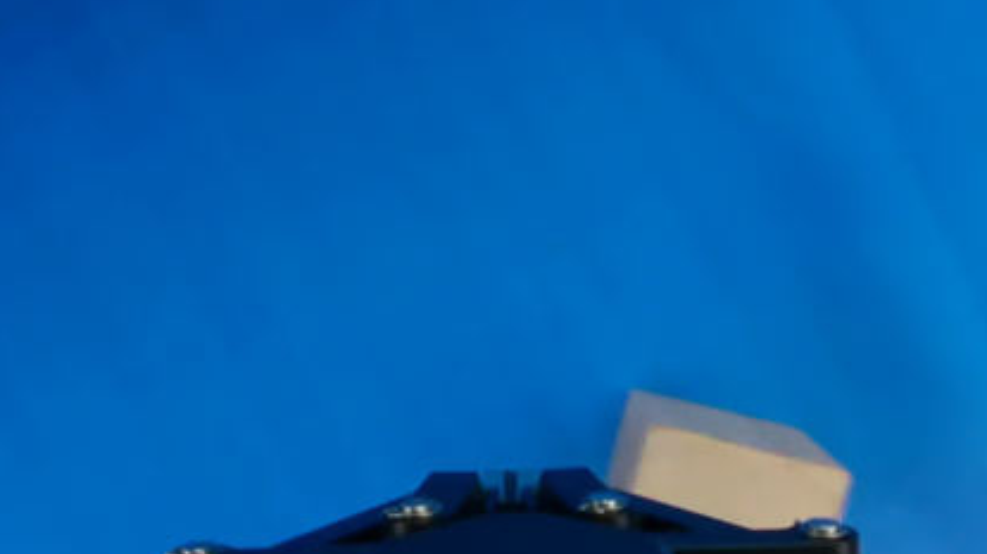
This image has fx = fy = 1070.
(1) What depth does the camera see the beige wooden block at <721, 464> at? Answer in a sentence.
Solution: The beige wooden block at <721, 464> sits about 308 millimeters away.
